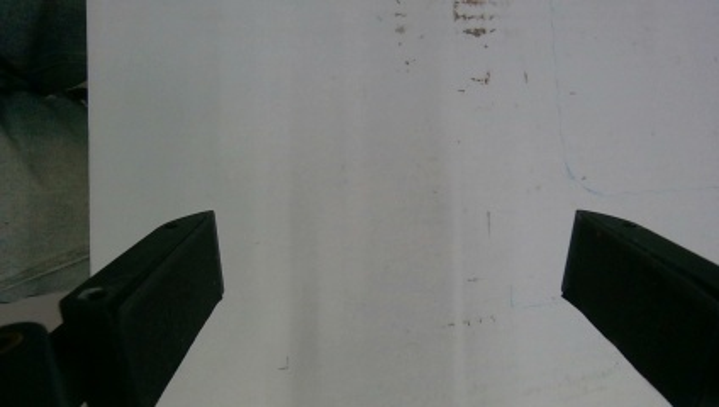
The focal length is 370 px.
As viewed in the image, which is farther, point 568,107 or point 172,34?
point 568,107

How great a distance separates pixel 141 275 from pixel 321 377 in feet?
0.59

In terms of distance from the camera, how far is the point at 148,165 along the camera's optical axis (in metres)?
0.21

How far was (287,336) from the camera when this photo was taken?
0.712 ft

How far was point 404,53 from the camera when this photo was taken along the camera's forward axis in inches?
9.52

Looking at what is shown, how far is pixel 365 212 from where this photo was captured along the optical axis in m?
0.23

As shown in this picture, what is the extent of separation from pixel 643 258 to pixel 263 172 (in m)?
0.19

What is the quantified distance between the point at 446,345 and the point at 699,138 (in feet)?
0.84

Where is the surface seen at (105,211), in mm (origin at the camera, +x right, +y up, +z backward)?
(-140, -5, -203)

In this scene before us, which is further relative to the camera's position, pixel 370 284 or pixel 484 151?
pixel 484 151

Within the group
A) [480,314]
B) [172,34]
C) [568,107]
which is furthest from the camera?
[568,107]

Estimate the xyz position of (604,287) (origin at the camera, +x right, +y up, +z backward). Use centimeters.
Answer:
(5.6, -1.9, -8.3)

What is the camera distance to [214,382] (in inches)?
8.18

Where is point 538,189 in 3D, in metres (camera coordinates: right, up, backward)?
(0.124, 0.010, -0.255)

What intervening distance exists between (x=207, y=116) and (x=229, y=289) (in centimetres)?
10.2

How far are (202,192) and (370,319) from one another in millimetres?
126

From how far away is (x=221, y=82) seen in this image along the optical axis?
8.60 inches

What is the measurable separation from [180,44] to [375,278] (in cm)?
18.2

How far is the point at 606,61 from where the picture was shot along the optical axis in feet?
0.89

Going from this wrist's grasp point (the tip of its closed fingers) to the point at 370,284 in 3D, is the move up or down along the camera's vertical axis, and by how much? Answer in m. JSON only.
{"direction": "down", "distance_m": 0.044}

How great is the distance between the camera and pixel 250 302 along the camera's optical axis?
21.4cm

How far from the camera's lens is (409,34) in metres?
0.24

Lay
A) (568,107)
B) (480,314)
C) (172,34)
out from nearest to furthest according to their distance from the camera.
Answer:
(172,34)
(480,314)
(568,107)

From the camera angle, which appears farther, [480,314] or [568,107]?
[568,107]

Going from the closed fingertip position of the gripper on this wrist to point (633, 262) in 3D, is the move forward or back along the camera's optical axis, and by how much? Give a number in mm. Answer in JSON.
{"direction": "back", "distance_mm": 38}

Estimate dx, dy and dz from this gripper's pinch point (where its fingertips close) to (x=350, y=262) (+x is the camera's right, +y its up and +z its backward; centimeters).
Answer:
(-1.4, -3.0, -11.4)

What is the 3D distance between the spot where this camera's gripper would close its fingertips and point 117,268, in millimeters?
70
